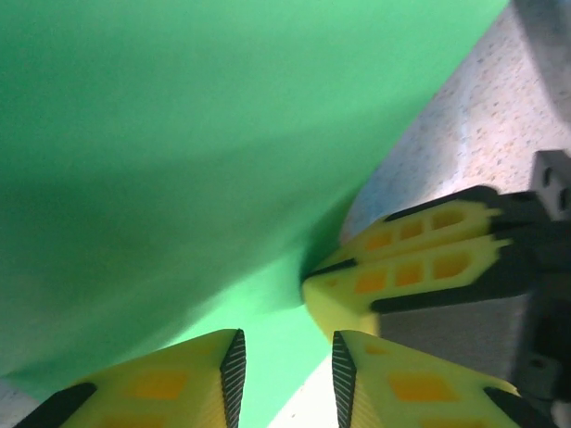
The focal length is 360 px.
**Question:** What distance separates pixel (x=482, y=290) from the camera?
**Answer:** 8.3 centimetres

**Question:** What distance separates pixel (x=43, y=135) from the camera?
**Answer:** 6.7 centimetres

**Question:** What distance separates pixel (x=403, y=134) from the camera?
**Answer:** 14.7 centimetres

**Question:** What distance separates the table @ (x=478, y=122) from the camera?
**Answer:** 19.2 centimetres

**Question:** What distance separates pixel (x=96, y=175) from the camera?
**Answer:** 7.5 centimetres

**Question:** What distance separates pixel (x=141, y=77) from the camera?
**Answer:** 7.6 centimetres

